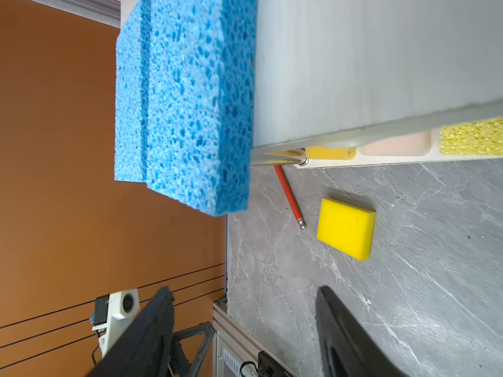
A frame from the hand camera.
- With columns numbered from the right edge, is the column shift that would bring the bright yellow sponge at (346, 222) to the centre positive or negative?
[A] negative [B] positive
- [B] positive
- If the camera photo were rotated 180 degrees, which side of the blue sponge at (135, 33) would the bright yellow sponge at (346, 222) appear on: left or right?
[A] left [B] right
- [A] left
